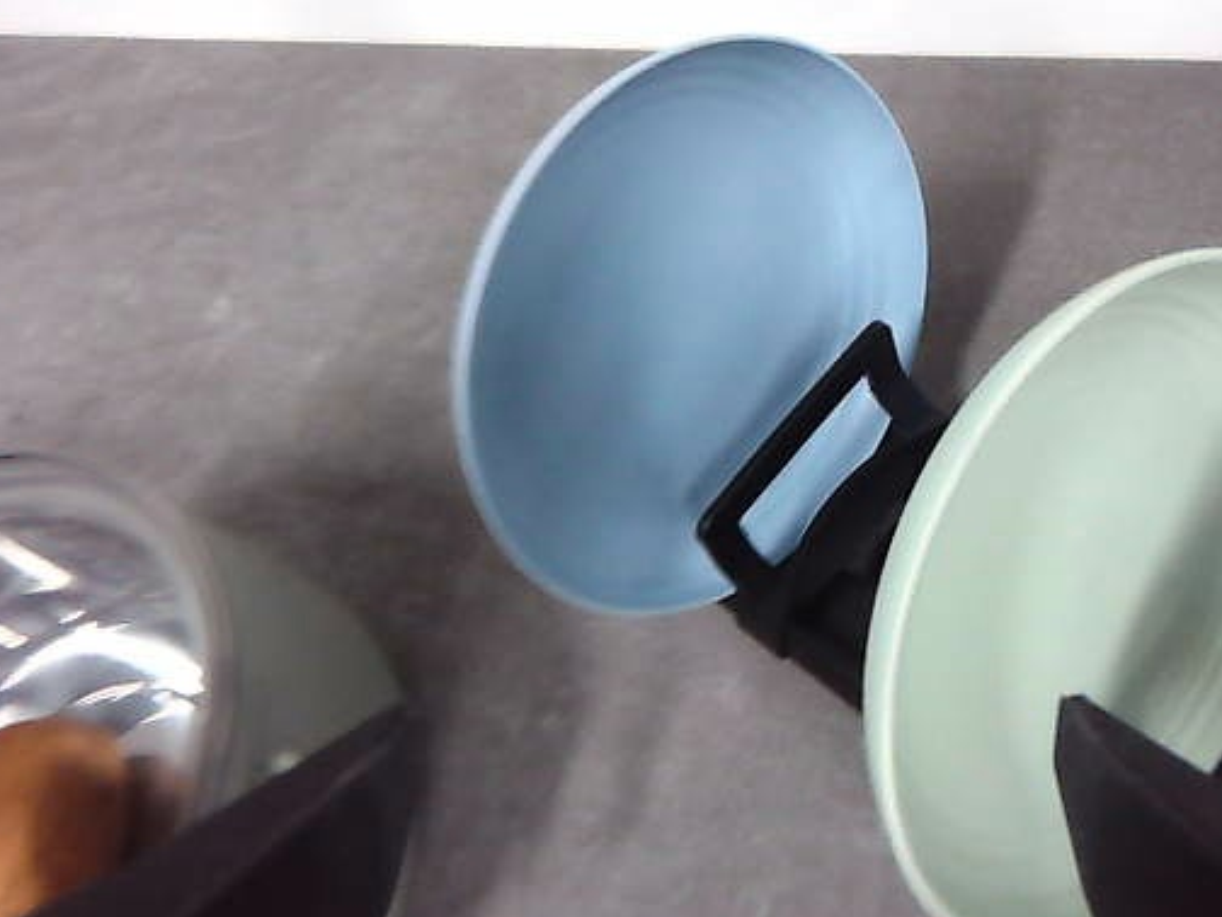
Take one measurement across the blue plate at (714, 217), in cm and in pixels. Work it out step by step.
Physical size ≈ 19.5 cm
Edges: (499, 540), (858, 79)
Size in pixels = sqrt((858 - 499)^2 + (540 - 79)^2) = 584 px
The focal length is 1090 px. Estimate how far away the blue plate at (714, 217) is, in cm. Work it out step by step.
Depth = focal length * physical size / size in pixels = 1090 * 19.5 / 584 = 36.4 cm
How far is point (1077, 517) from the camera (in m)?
0.315
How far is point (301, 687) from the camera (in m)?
0.362
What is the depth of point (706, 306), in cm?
39.6
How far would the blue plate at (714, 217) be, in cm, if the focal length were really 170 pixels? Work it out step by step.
Depth = focal length * physical size / size in pixels = 170 * 19.5 / 584 = 5.7 cm
